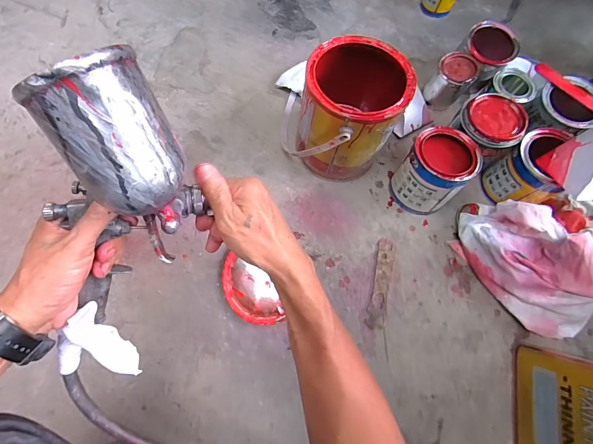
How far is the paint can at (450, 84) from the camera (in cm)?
68.0
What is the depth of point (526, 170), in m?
0.543
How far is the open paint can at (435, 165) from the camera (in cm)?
58.9
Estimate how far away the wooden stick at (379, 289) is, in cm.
58.5
